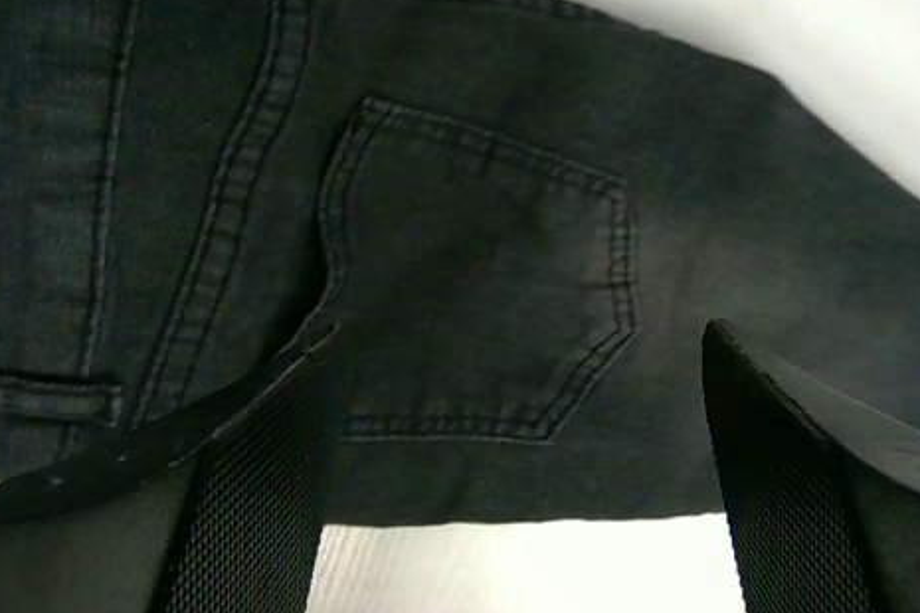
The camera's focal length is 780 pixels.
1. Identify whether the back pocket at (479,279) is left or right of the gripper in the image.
Left
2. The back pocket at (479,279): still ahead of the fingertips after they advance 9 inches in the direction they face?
No
